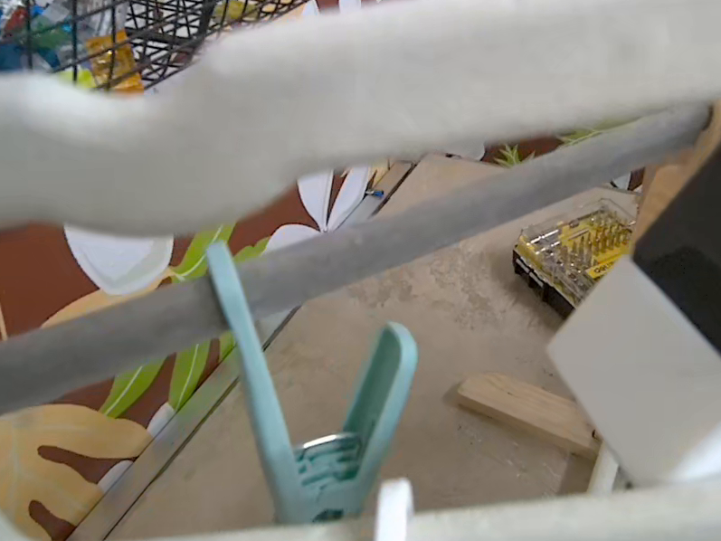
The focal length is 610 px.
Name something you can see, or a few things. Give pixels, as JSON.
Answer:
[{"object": "hanger", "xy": [438, 101]}]

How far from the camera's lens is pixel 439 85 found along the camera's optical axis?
0.051 metres

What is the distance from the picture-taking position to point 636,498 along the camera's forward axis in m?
0.074

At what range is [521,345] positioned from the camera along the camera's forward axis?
47.5 centimetres

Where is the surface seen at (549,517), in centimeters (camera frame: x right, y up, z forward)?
(2.5, -3.0, 7.7)

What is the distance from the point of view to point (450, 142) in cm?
5.4

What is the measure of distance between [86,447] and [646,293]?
16.69 inches

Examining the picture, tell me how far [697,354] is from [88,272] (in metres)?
0.386

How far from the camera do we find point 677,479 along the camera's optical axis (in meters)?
0.072

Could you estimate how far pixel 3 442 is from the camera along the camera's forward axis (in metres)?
0.379

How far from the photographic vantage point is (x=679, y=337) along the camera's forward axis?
76 mm

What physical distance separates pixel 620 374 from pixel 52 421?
1.292 ft

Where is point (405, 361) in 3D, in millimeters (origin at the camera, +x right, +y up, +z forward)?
(10, -17, 119)

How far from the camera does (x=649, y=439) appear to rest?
76 mm
